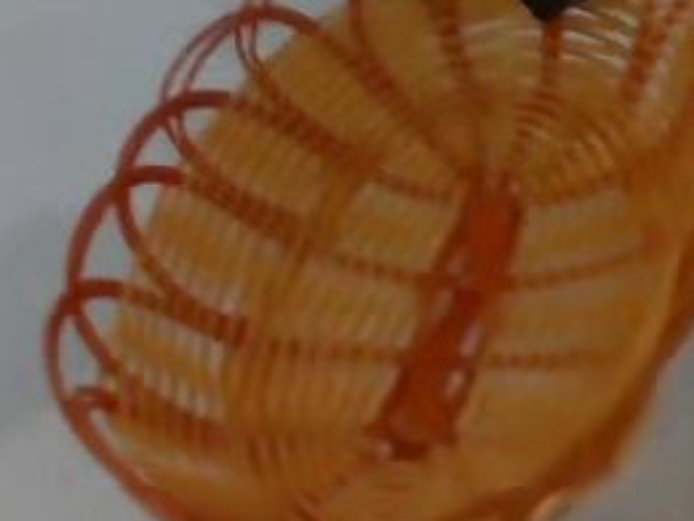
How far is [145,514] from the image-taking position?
366 millimetres

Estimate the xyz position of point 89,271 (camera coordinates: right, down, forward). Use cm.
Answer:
(-7.0, 0.3, 43.7)

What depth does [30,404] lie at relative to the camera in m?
0.40

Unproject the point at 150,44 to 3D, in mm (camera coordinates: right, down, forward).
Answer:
(-65, -72, 538)

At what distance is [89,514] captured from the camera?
368 millimetres

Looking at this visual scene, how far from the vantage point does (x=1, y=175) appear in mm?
483

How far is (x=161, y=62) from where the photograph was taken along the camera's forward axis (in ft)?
1.73

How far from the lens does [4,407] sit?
1.313ft

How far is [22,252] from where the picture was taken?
0.45 metres

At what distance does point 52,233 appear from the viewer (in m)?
0.46

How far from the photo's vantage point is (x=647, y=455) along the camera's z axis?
365mm
